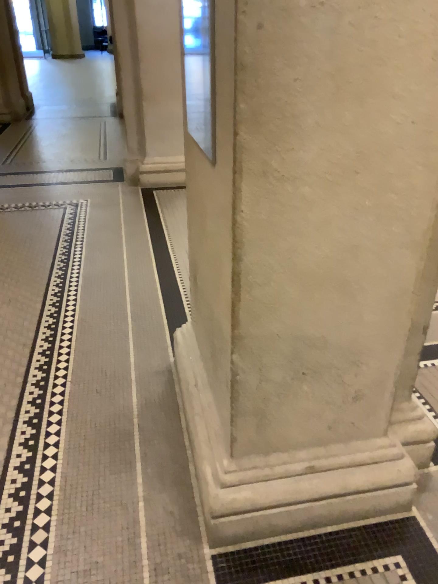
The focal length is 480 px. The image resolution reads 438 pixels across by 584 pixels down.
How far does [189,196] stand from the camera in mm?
1802

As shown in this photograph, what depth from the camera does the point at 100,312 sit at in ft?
9.39

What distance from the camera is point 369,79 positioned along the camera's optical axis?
1056 millimetres

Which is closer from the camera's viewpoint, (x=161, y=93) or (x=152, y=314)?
(x=152, y=314)

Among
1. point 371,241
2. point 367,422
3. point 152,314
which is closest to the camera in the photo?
point 371,241

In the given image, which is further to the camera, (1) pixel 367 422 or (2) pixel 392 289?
(1) pixel 367 422

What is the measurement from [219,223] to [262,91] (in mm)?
377

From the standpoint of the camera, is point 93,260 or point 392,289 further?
point 93,260

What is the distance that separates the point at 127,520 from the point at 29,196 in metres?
3.86

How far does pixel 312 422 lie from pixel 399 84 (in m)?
1.01

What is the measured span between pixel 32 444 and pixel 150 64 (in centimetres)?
393

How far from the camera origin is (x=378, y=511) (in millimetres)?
1669

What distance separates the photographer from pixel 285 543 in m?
1.59

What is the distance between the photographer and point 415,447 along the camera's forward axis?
176 cm

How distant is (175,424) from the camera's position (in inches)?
81.1

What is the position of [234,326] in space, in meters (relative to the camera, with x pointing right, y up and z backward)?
(0.05, -0.11, -1.32)

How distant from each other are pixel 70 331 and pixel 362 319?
1.82 m

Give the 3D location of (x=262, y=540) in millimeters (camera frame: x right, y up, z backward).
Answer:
(148, -852, -1594)

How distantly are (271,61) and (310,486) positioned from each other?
128 centimetres

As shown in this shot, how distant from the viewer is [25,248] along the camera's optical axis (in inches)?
146

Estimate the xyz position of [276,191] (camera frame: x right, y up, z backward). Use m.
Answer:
(0.14, 0.23, -1.14)

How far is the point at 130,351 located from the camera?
2508 millimetres

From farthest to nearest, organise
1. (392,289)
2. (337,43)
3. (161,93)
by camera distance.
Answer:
(161,93) > (392,289) > (337,43)
